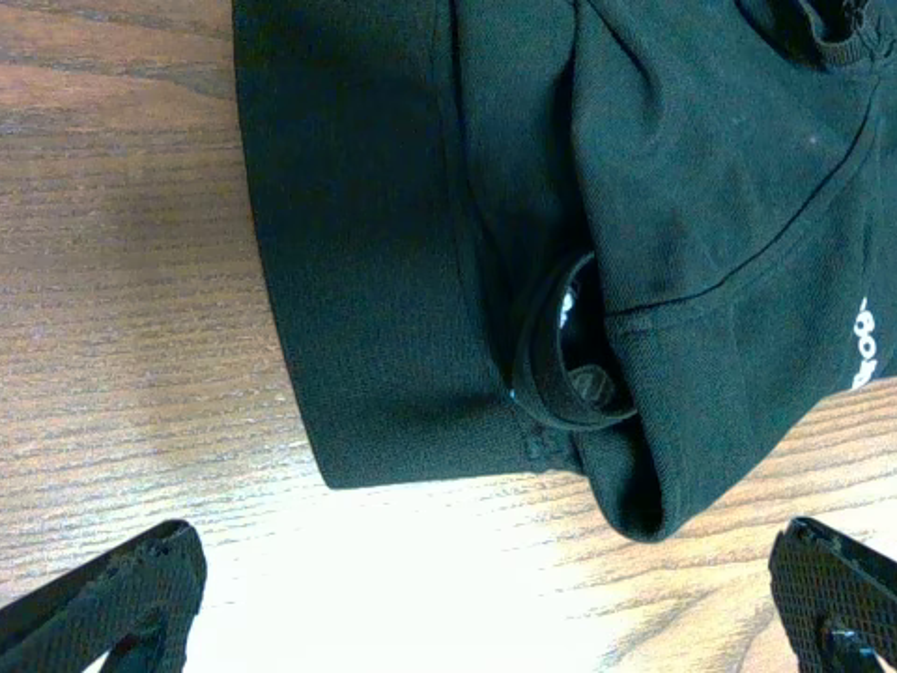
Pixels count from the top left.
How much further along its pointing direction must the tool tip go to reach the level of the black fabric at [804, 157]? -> 6.2 inches or so.
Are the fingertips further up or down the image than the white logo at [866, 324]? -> In the image, the fingertips appear further down.
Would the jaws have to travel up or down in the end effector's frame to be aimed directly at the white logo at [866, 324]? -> You'd move down.
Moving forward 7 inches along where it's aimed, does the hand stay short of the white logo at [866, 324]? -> No.
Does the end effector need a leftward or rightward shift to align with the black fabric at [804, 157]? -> Confirmed: right.
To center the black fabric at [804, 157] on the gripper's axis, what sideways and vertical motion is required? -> Shift 4.5 inches right and 1.3 inches up.
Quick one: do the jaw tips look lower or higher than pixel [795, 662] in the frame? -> In the frame, the jaw tips appear higher than pixel [795, 662].
